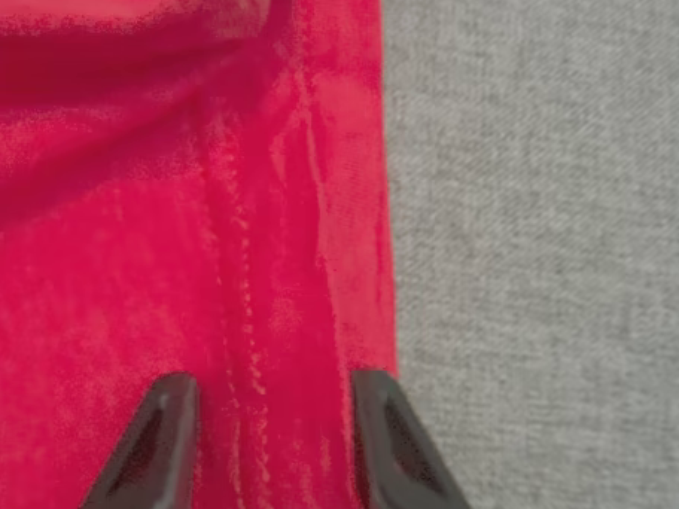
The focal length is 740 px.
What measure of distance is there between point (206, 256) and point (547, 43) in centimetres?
7.4

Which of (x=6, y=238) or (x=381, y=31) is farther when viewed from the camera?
(x=381, y=31)

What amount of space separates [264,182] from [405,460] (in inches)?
1.81

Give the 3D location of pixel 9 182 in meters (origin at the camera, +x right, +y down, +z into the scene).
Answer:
(-0.047, -0.010, 0.101)

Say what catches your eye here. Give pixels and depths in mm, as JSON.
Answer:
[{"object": "stitched hem", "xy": [246, 469], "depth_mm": 96}]

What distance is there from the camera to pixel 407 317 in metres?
0.114

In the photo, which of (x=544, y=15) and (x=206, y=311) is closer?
(x=206, y=311)

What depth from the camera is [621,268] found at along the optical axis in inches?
4.96

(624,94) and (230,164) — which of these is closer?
(230,164)

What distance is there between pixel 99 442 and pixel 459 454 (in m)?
0.052

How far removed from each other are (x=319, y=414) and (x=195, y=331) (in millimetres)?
21

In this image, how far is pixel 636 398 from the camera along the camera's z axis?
11.9 centimetres

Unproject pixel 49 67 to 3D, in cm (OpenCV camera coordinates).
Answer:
(-4.2, -2.7, 10.5)

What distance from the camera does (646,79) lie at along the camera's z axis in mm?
141

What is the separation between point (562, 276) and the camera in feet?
0.403

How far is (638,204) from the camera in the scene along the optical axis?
0.430ft

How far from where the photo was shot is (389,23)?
133 millimetres

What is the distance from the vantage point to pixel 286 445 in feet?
0.317
